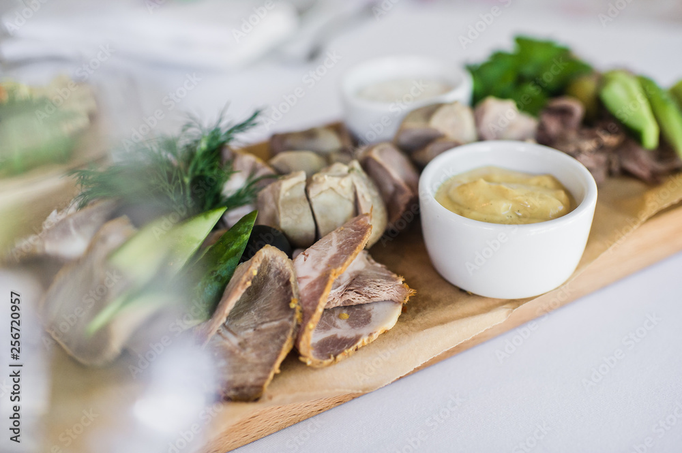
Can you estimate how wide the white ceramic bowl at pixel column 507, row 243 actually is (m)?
Close to 0.068 meters.
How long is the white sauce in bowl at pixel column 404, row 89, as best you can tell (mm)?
That's around 57 millimeters.
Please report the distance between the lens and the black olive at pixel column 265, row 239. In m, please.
About 0.261 meters.
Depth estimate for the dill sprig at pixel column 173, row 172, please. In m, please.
0.273 meters from the camera.
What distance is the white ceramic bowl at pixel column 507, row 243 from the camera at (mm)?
Its depth is about 241 millimeters.
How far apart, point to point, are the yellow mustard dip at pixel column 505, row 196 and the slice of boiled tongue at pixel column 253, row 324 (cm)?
Just about 11.1 centimeters.
